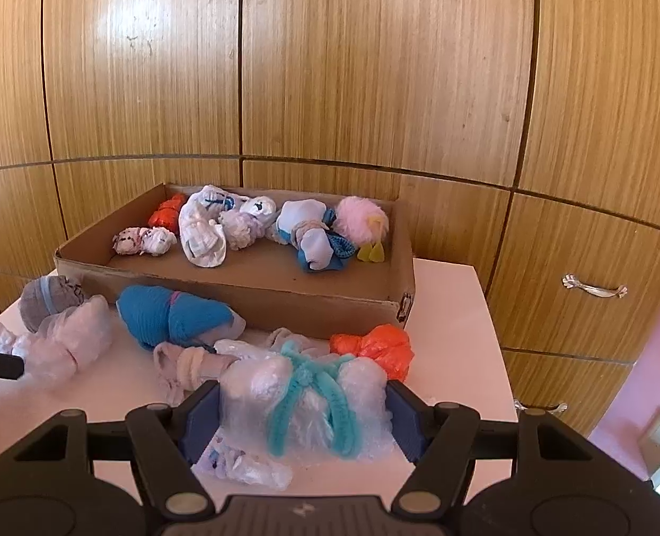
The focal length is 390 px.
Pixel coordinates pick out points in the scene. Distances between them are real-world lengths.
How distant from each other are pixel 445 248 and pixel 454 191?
0.234 feet

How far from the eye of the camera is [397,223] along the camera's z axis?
0.38 m

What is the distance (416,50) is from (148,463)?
0.40 metres

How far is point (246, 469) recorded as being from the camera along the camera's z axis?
0.17 metres

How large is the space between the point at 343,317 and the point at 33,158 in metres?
0.53

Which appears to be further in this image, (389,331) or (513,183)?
(513,183)

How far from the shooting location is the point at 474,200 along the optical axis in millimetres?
409

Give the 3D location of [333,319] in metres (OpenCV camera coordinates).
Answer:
(0.003, 0.036, 0.274)

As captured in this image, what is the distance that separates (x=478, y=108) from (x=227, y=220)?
0.28m

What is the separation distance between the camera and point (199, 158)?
42.9 centimetres

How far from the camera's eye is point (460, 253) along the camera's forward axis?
0.44 m

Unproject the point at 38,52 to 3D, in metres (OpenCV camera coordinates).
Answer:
(-0.398, -0.322, 0.370)

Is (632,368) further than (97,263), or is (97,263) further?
(632,368)

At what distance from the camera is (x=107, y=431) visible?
73 millimetres

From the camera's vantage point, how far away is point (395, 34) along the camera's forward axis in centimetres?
34.0

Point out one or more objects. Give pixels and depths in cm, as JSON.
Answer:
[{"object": "cardboard box", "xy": [253, 302], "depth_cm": 27.2}]

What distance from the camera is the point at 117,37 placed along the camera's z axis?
36.3 centimetres
